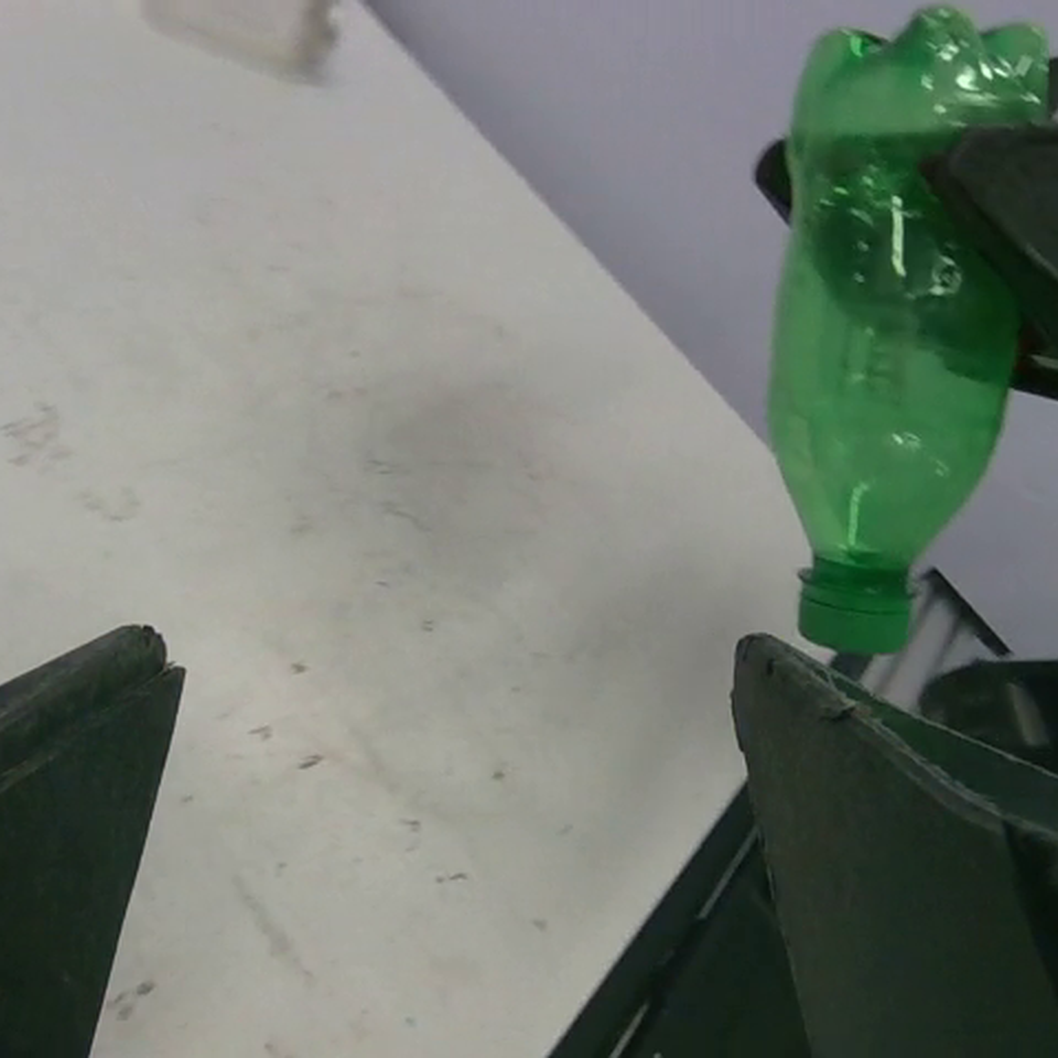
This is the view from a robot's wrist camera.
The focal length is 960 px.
To reach the horizontal middle of the picture, the green bottle must slide left.
For it to be horizontally centred in the picture, the green cap at (858,600) would have to travel to the left.
The way the green cap at (858,600) must go, vertically in the frame, to land at the green bottle is up.
